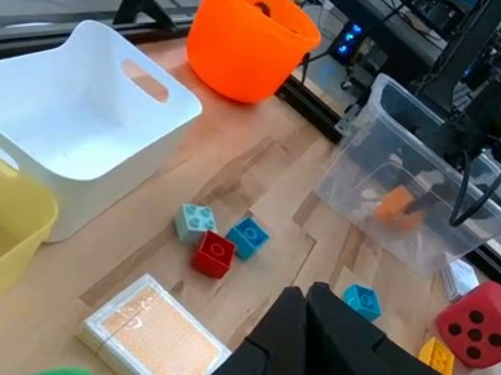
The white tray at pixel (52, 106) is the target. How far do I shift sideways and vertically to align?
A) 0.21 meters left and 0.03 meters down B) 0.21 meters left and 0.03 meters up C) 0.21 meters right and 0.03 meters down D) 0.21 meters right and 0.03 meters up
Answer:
B) 0.21 meters left and 0.03 meters up
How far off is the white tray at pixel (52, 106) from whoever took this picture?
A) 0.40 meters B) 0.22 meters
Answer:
A) 0.40 meters
